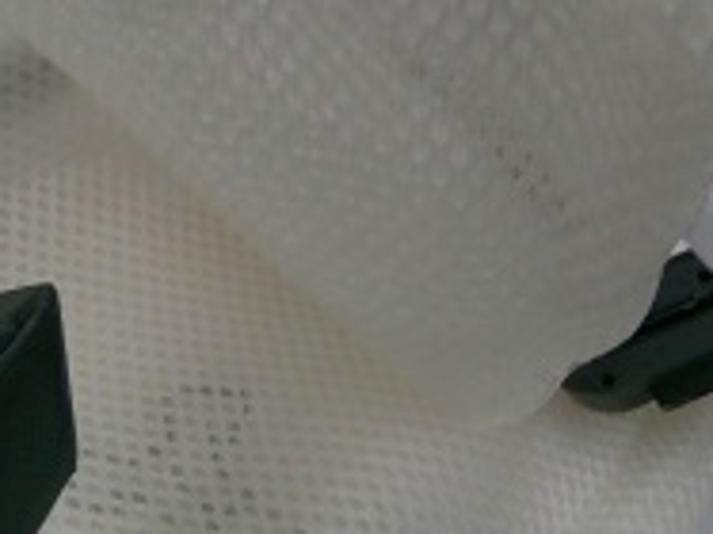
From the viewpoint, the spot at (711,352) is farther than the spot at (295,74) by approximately 7 cm.
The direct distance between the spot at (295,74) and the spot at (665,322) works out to 12 cm.
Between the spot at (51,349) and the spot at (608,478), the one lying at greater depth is the spot at (608,478).
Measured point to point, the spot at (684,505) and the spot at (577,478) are 3 cm apart.
